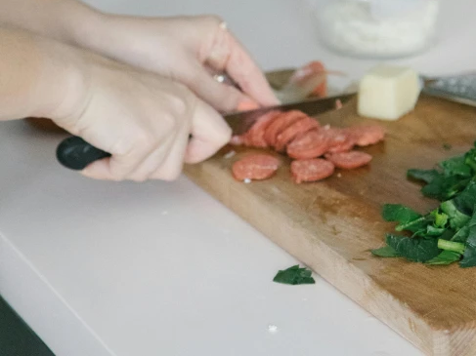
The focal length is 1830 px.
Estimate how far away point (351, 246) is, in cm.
139.2
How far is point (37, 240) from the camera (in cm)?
145.4
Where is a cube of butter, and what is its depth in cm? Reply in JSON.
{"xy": [388, 92], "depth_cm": 159.0}
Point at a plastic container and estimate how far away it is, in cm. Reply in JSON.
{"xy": [379, 1], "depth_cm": 173.0}
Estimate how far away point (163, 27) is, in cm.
159.3
